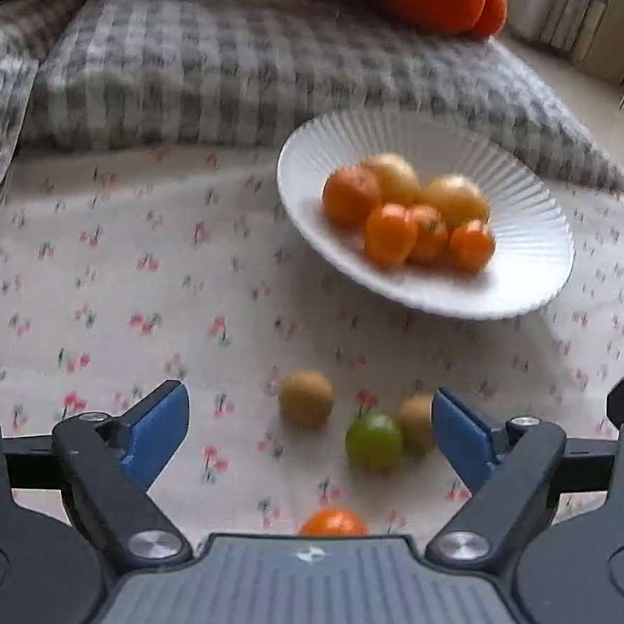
the orange fruit near (350, 196) grasp width:
3.7 centimeters.
dist the cherry-print cloth near (113, 275) to the white ribbed plate near (526, 272):
26.1 centimeters.
depth reading for the white ribbed plate:
32.4 centimeters.
